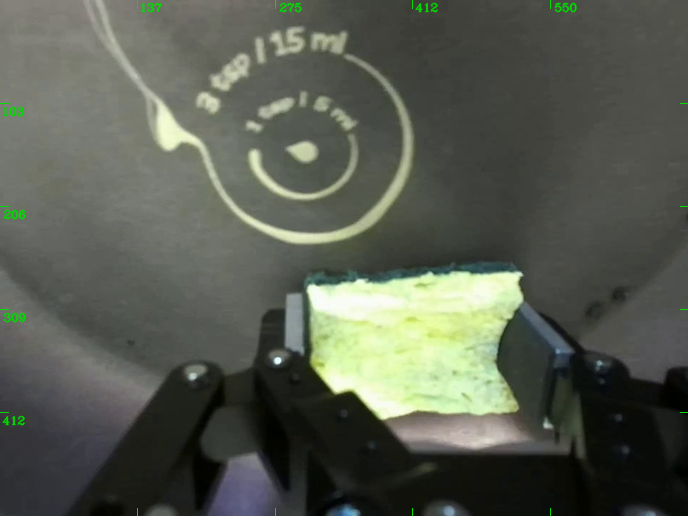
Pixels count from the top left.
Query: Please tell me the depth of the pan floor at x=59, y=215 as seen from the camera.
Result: 15.6 cm
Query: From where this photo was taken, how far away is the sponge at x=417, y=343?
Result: 16.0 cm
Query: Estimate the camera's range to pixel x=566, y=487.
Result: 9.0 cm
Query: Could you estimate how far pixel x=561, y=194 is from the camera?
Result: 15.4 cm
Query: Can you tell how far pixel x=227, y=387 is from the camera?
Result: 11.4 cm
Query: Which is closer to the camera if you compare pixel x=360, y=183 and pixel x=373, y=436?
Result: pixel x=373, y=436
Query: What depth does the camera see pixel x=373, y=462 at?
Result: 8.4 cm
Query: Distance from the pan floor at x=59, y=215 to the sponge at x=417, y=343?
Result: 11.6 cm
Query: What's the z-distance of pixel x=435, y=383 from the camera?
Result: 16.3 cm
